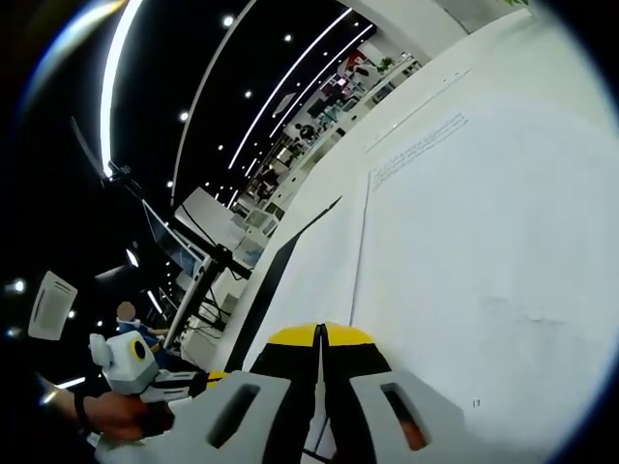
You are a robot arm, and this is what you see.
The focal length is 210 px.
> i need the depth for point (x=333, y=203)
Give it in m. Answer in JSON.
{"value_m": 0.341}
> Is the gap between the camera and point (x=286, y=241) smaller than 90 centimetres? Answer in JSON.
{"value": true}
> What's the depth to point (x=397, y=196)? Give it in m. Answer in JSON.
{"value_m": 0.167}
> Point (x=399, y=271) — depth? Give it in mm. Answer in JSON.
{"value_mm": 113}
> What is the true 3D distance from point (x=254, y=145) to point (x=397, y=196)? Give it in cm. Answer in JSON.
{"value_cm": 609.2}
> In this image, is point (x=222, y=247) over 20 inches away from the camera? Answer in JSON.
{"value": true}
